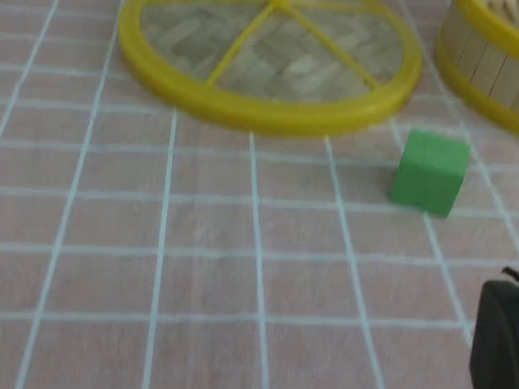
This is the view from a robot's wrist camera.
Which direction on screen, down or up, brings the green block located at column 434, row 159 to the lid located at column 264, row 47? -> Up
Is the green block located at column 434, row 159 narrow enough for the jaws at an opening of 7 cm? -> Yep
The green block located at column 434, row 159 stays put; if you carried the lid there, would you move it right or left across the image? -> Right
